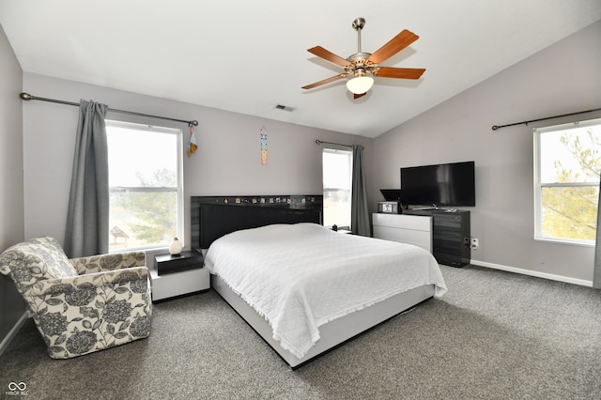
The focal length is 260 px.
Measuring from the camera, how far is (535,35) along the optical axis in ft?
10.8

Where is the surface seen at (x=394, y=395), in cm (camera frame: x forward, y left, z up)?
(157, -57, -119)

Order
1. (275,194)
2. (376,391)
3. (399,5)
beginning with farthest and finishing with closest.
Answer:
(275,194), (399,5), (376,391)

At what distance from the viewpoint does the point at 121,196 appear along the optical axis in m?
3.16

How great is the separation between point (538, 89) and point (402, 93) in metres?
1.80

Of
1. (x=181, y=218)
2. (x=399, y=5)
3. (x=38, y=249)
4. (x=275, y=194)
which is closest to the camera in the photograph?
(x=38, y=249)

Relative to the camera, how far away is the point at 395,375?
174cm

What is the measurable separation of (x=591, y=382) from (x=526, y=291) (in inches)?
69.0

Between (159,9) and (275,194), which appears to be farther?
(275,194)

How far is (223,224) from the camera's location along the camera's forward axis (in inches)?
144

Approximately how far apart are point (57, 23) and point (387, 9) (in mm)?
3008

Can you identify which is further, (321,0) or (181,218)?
(181,218)

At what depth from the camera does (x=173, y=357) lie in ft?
6.37

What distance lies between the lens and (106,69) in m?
2.74

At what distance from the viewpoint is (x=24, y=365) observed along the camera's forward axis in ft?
6.00

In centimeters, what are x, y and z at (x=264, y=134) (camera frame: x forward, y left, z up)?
(421, 59, 107)

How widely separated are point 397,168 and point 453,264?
84.2 inches

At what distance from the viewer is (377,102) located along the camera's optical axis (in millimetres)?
4352

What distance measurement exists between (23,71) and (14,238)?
1672 mm

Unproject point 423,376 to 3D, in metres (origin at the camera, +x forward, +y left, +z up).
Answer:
(1.73, -0.83, -1.19)

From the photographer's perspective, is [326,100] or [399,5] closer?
[399,5]

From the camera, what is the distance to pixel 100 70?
108 inches

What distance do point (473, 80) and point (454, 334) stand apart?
3.89 meters
